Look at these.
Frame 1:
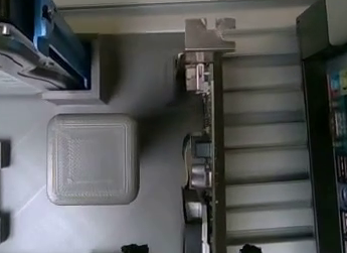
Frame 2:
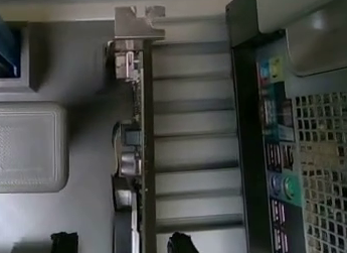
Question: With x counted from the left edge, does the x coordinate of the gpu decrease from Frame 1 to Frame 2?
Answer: Yes.

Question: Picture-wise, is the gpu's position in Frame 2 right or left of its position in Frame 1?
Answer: Left.

